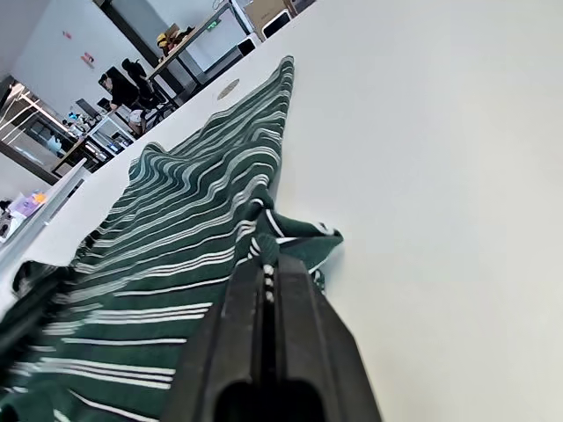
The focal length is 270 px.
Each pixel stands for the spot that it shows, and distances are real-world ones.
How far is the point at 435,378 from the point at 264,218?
0.330 feet

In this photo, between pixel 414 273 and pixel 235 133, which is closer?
pixel 414 273

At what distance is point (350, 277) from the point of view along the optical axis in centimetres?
13.1

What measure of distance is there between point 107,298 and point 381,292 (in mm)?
245

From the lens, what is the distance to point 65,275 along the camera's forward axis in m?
0.341

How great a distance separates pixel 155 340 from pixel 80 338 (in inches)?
4.49

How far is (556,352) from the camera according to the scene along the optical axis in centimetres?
7.9

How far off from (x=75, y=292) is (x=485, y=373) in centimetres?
38.4

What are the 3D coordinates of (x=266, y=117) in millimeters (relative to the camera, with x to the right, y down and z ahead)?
(-14, -129, 308)

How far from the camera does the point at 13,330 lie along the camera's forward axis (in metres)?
0.280

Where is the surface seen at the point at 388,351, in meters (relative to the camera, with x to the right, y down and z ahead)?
(0.042, 0.048, 0.104)

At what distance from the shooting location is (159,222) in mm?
296

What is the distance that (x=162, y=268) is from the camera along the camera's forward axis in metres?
0.223

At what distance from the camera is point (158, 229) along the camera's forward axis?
283 millimetres

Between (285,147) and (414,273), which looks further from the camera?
(285,147)

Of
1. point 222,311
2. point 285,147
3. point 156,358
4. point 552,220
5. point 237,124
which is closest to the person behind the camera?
point 222,311

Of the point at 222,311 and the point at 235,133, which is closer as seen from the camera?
the point at 222,311

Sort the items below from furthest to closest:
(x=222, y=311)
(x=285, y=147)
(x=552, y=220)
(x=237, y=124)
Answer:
(x=237, y=124), (x=285, y=147), (x=552, y=220), (x=222, y=311)

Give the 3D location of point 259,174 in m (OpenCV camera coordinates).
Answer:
(-0.016, -0.045, 0.221)

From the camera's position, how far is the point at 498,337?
8.9 centimetres

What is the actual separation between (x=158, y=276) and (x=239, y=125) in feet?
0.692

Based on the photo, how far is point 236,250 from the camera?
0.539 feet

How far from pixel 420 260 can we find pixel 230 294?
0.088 m
